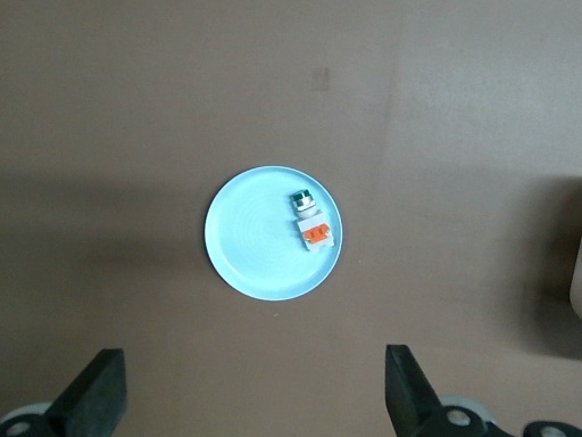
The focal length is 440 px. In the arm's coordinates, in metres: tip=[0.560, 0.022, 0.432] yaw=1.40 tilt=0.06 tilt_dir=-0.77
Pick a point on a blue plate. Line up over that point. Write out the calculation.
Blue plate: at (255, 249)
Spot straight below the gripper: (289, 192)
Error right in the image ≈ -0.047 m
Error up in the image ≈ -0.078 m
Image right, in the arm's axes = (cos(yaw), sin(yaw)) = (cos(1.40), sin(1.40)) = (0.170, 0.985)
Image up, in the arm's axes = (-sin(yaw), cos(yaw)) = (-0.985, 0.170)
Move = error right × image right + error up × image up = -0.047 × (0.170, 0.985) + (-0.078) × (-0.985, 0.170) = (0.069, -0.060) m
Goal = tip + move = (0.560, 0.022) + (0.069, -0.060) = (0.629, -0.038) m
Distance to move = √(0.069² + (-0.060)²) = 0.091 m
Lined up before moving (within 0.02 m)? 0.091 ≥ 0.02, so no
